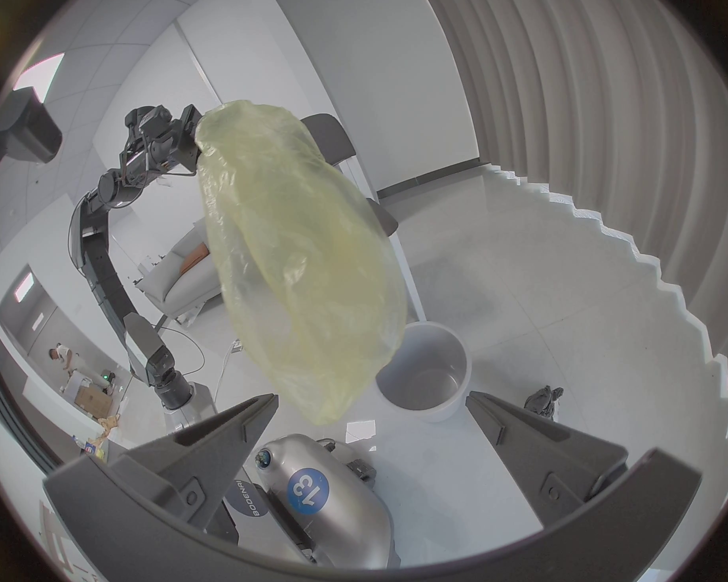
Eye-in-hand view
depth from camera for the spot at pixel (x=459, y=218)
47.5 inches
I'm trying to figure out if the spot at pixel (x=557, y=297) or the spot at pixel (x=482, y=463) is closer to the camera. Which?
the spot at pixel (x=482, y=463)
From the camera, how far is the spot at pixel (x=447, y=224)?
47.6 inches
